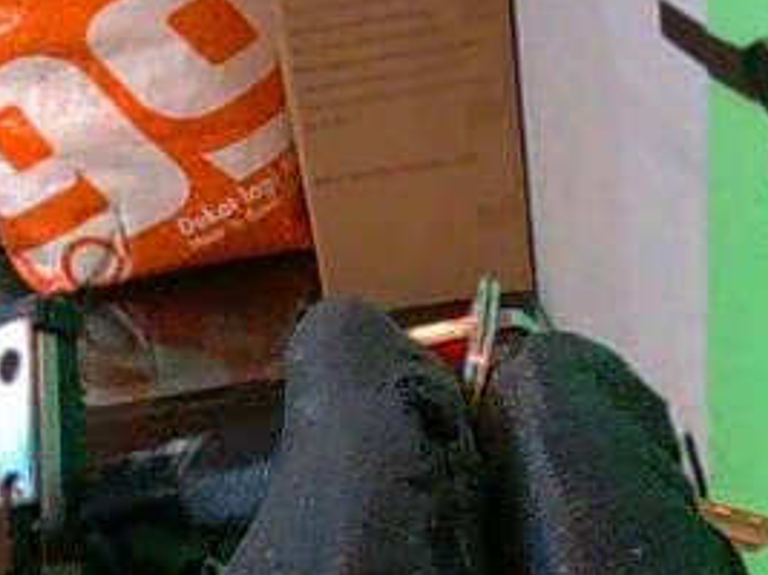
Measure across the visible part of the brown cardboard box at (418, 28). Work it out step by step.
Real size ≈ 16.4 cm
Opposite edges: (283, 46), (511, 17)
Size in the image = √((511 - 283)² + (46 - 17)²) = 230 px
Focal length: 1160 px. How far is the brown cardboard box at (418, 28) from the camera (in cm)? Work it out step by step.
Distance from the camera = focal length · real size / size in the image = 1160 · 16.4 / 230 = 82.7 cm
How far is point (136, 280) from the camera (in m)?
1.006
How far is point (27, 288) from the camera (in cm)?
103.0
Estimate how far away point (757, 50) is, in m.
0.359
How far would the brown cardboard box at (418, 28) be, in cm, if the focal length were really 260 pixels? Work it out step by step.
Distance from the camera = focal length · real size / size in the image = 260 · 16.4 / 230 = 18.5 cm
